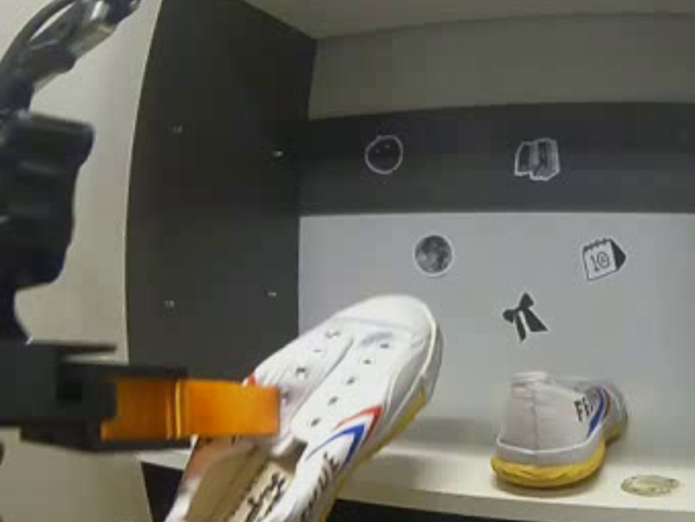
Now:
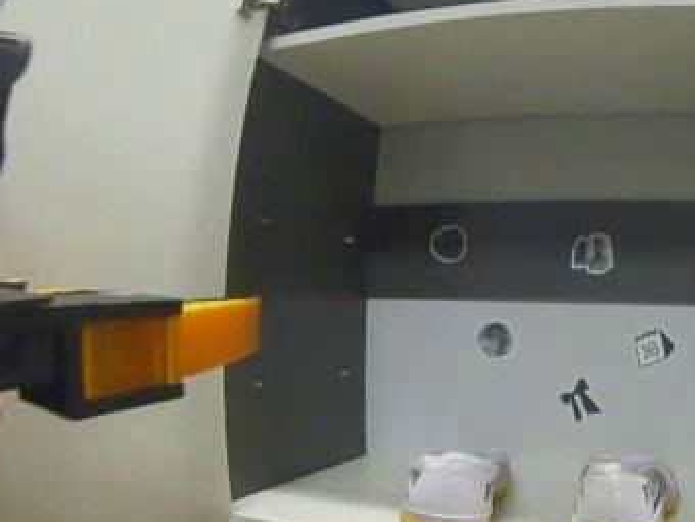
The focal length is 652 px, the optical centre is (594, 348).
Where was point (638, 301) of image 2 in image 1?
[587, 210]
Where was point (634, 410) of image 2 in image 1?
[581, 327]
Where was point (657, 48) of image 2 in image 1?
out of view
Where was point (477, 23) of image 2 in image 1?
out of view
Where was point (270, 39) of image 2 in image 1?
out of view
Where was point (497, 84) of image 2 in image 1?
out of view
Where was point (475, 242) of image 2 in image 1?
[411, 153]
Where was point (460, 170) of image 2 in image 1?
[397, 79]
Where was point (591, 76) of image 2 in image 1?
out of view
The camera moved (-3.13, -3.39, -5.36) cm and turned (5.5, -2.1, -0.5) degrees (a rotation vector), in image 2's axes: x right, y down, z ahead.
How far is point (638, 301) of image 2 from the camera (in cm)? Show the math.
In image 1: (587, 210)
Lens distortion: too large to triangulate
Depth by eye: about 67.2 cm
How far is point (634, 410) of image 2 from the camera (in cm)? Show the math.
In image 1: (581, 327)
Lens distortion: too large to triangulate
Depth by eye: about 67.7 cm
